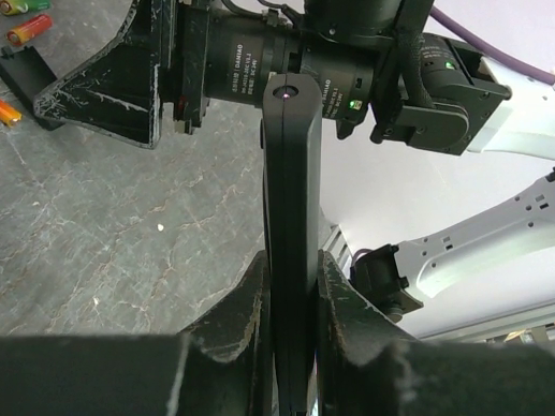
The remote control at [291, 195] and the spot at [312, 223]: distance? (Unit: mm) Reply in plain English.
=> A string stretched from the remote control at [291, 195] to the spot at [312, 223] would measure 11mm.
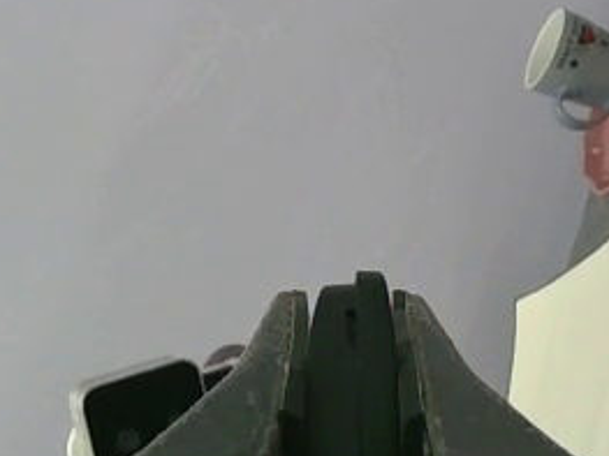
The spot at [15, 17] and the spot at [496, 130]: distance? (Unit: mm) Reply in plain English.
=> A string stretched from the spot at [15, 17] to the spot at [496, 130] would measure 445mm.
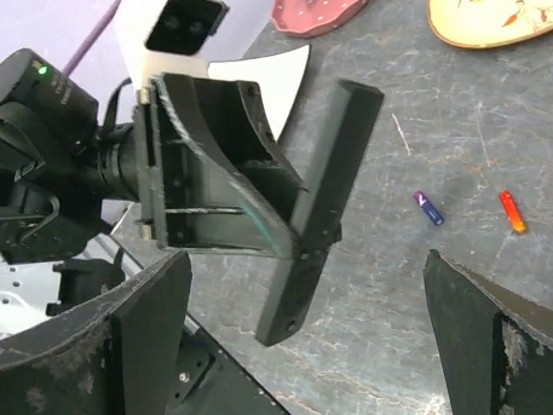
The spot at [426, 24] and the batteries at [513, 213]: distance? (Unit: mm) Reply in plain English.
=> A string stretched from the spot at [426, 24] to the batteries at [513, 213] would measure 305mm.
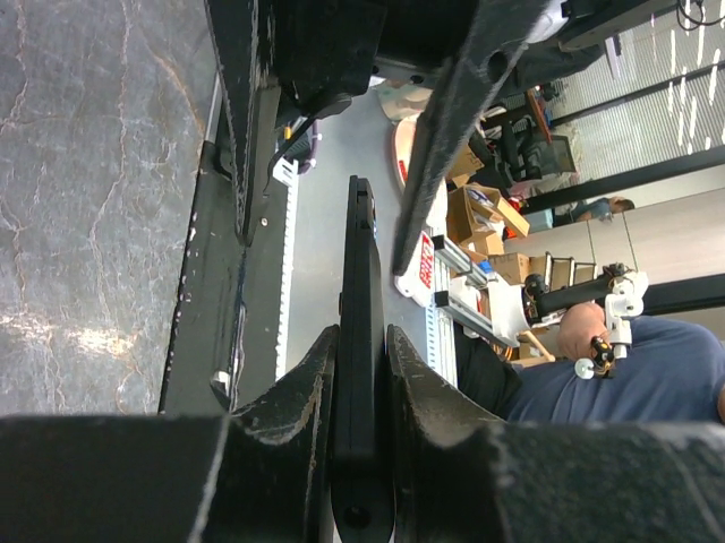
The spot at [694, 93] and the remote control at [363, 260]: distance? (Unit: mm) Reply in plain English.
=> A string stretched from the spot at [694, 93] to the remote control at [363, 260] would measure 4400mm.
